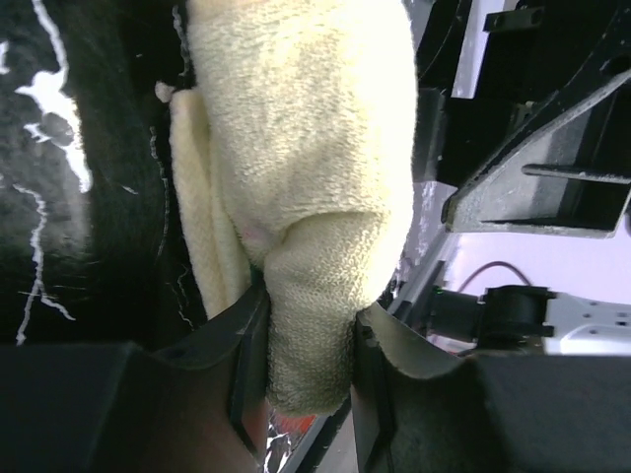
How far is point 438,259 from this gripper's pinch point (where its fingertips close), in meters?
0.441

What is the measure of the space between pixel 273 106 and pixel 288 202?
0.024 meters

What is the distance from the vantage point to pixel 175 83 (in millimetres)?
111

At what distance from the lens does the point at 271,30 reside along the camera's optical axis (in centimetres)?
9.1

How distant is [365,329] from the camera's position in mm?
99

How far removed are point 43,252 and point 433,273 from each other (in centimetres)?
48.3

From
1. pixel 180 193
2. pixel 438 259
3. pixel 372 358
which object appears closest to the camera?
pixel 372 358

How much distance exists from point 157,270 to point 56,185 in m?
0.038

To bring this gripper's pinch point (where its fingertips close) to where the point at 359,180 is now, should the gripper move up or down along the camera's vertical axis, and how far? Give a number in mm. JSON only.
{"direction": "up", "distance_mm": 34}

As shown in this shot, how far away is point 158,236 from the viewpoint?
0.114 meters

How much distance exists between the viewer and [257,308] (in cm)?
10.9

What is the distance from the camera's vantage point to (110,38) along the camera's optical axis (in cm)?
9.2

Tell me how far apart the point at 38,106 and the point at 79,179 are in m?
0.017

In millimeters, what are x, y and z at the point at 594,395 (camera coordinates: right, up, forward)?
(23, -13, 31)

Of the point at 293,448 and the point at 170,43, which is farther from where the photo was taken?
the point at 293,448

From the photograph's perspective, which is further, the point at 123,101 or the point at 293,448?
the point at 293,448

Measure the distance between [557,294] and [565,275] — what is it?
0.321 metres

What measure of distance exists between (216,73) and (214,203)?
0.036 meters

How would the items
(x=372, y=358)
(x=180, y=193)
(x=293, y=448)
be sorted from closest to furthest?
(x=372, y=358) → (x=180, y=193) → (x=293, y=448)

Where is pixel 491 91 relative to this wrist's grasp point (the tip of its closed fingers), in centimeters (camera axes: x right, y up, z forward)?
(10.0, 10.3, 6.4)

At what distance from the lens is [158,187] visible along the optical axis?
0.111m

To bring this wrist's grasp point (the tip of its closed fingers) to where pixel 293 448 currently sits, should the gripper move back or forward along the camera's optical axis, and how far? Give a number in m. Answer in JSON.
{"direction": "forward", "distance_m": 0.074}

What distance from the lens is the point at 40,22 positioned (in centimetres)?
7.9

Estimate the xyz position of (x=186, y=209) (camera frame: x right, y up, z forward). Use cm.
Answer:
(-3.9, 0.9, 11.6)

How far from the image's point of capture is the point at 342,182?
9.7 cm

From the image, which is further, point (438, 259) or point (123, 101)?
point (438, 259)

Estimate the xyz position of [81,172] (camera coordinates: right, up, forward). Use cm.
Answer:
(-5.6, 1.6, 9.1)
